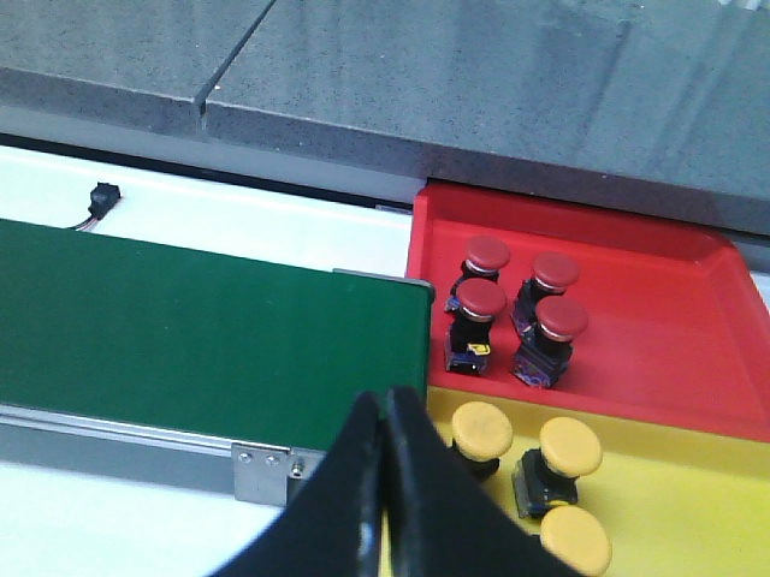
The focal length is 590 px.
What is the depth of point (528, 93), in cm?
65.2
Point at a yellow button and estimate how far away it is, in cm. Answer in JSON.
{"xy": [483, 429], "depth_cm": 35.9}
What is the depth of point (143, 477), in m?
0.392
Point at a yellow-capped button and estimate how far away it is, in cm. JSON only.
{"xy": [570, 447], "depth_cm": 35.8}
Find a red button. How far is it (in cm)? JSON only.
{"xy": [479, 295], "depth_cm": 44.1}
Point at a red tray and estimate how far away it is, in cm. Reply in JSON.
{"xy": [671, 351], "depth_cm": 52.9}
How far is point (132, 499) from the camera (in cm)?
38.1
